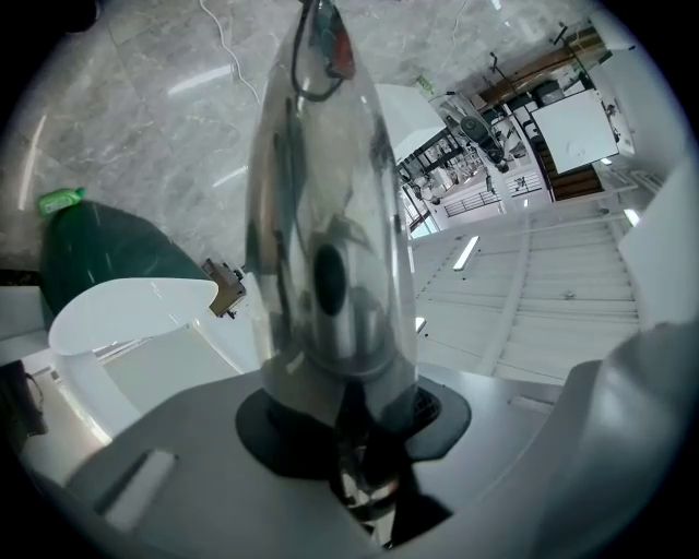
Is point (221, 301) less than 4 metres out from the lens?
yes
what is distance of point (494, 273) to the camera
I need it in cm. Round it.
232 centimetres
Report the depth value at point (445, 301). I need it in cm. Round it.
266 centimetres
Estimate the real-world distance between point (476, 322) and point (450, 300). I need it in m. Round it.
0.72 metres
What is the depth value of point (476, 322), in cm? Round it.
190 centimetres
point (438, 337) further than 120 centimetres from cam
yes
